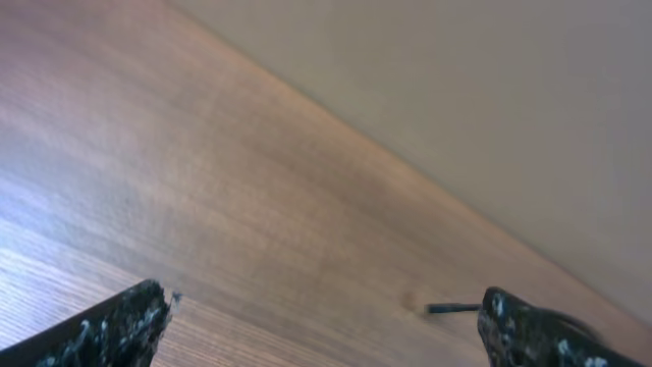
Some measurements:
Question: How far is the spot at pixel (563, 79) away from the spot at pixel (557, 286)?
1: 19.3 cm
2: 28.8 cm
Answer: 2: 28.8 cm

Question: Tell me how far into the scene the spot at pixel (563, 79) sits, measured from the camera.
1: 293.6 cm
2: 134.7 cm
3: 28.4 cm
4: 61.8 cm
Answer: 3: 28.4 cm

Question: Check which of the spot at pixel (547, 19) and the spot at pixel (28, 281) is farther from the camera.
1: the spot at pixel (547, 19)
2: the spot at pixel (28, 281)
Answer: 1: the spot at pixel (547, 19)

